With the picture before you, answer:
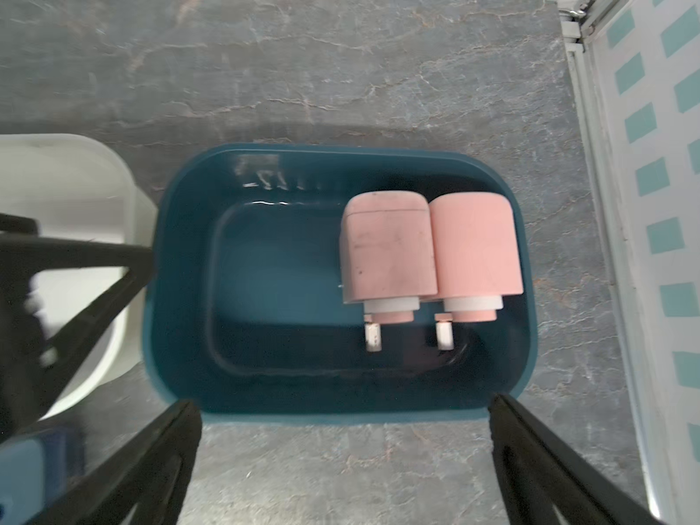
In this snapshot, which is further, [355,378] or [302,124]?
[302,124]

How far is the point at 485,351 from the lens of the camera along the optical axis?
225 millimetres

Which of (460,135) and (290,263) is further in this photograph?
(460,135)

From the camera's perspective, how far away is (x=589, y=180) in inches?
11.76

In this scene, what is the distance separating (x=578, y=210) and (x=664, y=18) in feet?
0.699

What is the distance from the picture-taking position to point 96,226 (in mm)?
237

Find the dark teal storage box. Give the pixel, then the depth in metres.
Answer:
(182,273), 0.220 metres

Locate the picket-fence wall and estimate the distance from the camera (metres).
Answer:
[678,273], 0.297 metres

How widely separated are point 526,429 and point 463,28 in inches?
14.86

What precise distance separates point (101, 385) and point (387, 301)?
225mm

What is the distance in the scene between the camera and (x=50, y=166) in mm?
210

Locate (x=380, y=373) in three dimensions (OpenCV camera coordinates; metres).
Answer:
(0.024, 0.083, 0.241)

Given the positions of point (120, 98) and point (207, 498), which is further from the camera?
point (120, 98)

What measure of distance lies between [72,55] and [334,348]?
35.4cm

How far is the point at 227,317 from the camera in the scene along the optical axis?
237 millimetres

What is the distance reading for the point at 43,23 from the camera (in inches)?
10.55

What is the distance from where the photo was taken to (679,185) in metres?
0.294

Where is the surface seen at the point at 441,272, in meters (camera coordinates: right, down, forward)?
(0.056, 0.006, 0.184)

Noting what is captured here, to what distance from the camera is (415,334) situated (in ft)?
0.821
